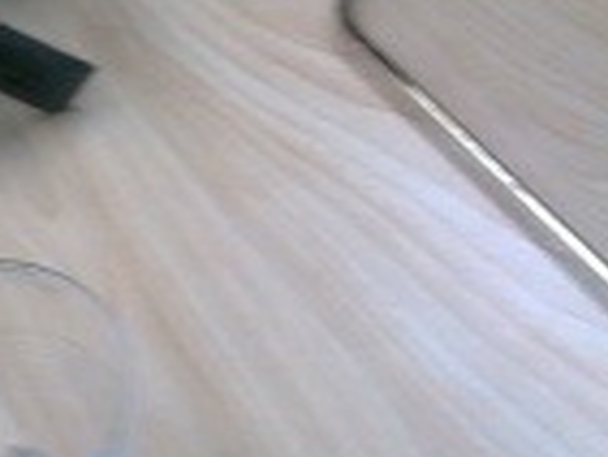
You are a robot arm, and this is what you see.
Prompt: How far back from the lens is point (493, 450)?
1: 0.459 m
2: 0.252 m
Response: 2

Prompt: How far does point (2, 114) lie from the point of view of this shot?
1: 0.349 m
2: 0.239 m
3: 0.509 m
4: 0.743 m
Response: 1

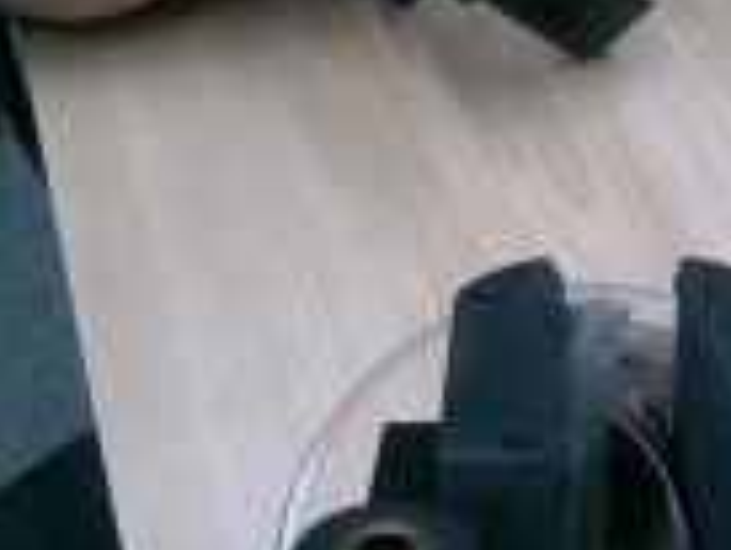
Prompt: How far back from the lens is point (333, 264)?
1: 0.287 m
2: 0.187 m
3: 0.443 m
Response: 1

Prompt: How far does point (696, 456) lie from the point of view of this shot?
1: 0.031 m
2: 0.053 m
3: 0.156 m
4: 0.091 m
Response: 4

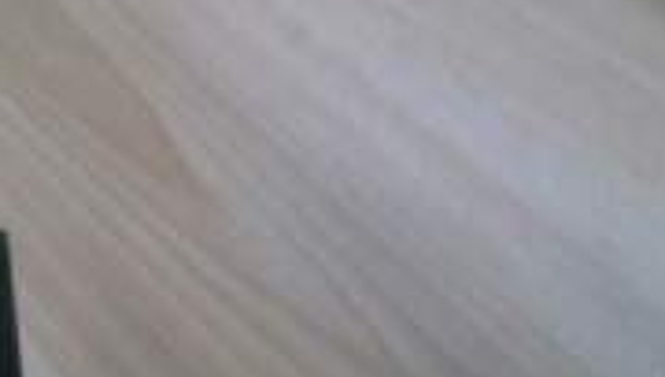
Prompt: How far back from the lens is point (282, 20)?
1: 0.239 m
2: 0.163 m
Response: 2

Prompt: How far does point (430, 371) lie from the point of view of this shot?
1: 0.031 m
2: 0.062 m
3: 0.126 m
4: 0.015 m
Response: 3

